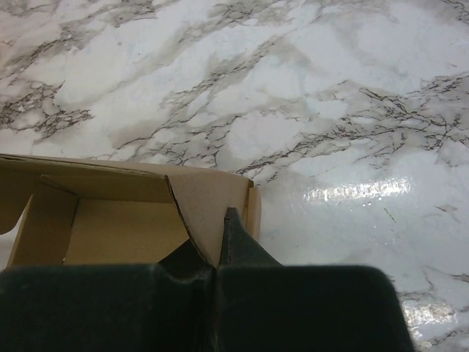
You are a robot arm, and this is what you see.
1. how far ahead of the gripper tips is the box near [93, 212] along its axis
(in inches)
Around 2.6 in
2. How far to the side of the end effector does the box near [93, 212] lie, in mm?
Left by 125 mm
